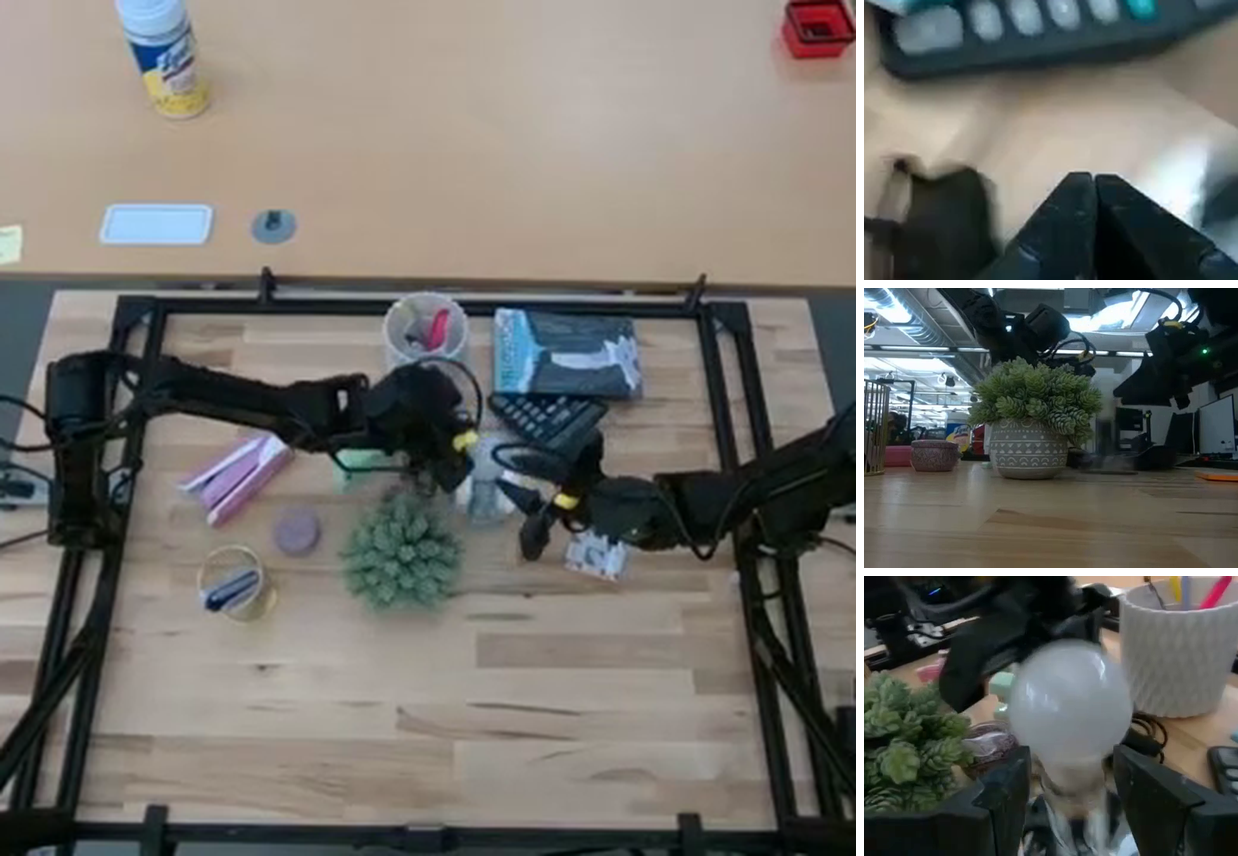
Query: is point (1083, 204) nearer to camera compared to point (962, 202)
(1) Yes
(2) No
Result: (1)
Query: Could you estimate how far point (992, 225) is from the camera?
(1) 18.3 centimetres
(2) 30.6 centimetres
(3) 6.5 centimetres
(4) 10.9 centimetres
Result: (1)
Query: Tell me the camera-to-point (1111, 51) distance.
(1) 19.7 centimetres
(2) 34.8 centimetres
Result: (1)
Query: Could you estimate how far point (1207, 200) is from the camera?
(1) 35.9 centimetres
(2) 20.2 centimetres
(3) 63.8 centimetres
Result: (2)
